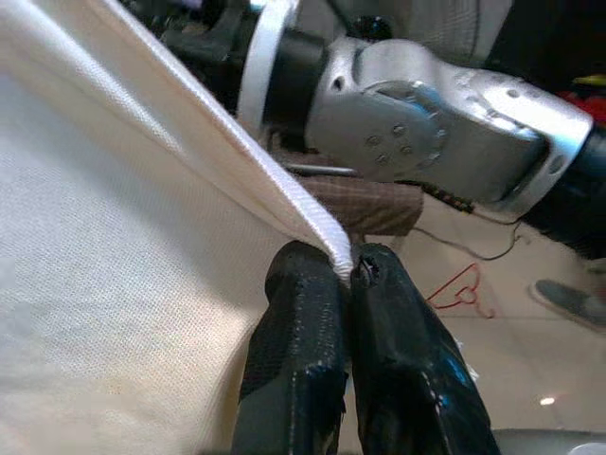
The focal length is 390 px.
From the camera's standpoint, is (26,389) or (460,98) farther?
(460,98)

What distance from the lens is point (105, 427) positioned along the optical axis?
4.57 inches

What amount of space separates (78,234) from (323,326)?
8.3cm

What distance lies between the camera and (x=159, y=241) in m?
0.11

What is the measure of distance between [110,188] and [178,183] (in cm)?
2.3

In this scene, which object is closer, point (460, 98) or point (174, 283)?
point (174, 283)

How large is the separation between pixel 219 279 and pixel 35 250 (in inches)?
2.13

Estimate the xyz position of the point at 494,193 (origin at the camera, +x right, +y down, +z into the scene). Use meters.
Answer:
(0.093, -0.019, 0.192)

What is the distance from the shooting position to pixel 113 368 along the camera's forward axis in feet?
0.37

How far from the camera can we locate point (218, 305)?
107 mm

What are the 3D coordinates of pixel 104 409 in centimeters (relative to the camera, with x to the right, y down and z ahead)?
(-6.0, 5.3, 11.5)

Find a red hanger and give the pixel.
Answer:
(458,289)

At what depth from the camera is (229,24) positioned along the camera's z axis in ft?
0.53

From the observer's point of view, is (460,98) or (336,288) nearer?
(336,288)

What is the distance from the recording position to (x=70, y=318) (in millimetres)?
112

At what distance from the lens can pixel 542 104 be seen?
0.17m

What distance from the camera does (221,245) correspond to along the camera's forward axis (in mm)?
103
